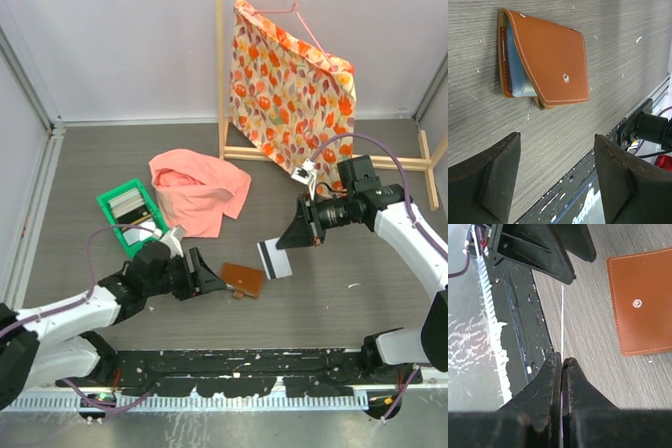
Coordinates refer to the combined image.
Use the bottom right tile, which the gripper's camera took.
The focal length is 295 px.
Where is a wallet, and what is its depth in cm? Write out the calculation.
Location: (656, 300)
Edges: (648, 252), (664, 351)
Apparent size = √((664 - 648)² + (351 - 252)²) = 100 px
Physical size ≈ 10.2 cm
Distance from the camera = focal length · physical size / apparent size = 295 · 10.2 / 100 = 30.1 cm
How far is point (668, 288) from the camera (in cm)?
28.9
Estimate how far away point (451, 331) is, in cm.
61.2
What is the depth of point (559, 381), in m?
0.109
